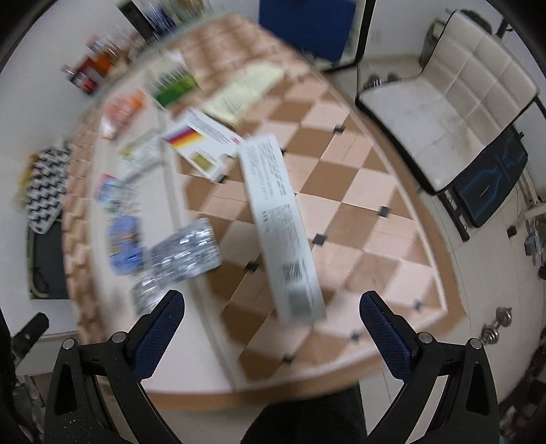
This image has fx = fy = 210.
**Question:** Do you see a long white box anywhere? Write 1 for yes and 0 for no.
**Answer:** 1

